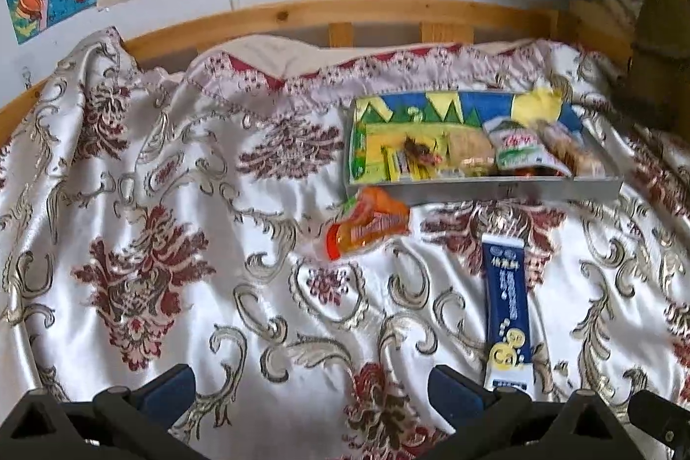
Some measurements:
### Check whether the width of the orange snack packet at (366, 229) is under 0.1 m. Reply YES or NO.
YES

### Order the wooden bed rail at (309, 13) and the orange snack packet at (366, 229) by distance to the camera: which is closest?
orange snack packet

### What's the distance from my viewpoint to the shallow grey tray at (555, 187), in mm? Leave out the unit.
343

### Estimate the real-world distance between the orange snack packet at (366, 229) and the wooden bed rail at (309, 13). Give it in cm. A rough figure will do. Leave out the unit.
52

